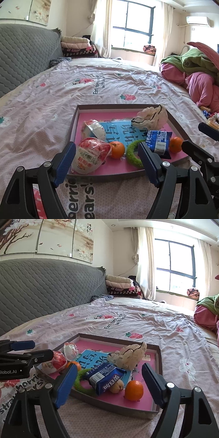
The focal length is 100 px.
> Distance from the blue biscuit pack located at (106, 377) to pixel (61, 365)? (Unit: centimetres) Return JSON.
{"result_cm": 12.1}
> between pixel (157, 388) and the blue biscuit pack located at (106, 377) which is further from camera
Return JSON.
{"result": "blue biscuit pack located at (106, 377)"}
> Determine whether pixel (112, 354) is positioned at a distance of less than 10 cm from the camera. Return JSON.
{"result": false}
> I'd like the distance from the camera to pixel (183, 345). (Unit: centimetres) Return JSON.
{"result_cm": 34.3}
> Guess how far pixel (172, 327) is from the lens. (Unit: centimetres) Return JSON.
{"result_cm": 51.3}
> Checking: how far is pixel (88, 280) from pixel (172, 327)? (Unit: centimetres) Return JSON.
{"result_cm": 124.1}
